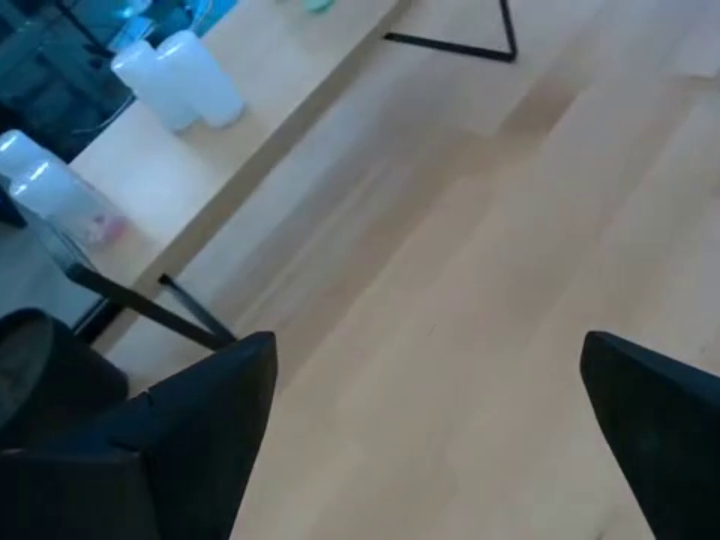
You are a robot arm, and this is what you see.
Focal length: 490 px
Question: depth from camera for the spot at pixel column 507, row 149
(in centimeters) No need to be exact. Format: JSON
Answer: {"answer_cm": 44}

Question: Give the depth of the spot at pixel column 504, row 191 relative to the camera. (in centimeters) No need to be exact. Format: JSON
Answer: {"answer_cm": 42}

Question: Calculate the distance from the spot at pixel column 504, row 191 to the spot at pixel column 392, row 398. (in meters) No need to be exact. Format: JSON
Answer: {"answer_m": 0.20}

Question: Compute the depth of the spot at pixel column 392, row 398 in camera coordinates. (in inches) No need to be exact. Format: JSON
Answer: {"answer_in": 14}

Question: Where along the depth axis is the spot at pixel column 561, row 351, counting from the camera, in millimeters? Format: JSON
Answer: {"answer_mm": 330}

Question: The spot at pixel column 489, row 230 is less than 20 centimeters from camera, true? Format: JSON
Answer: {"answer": false}

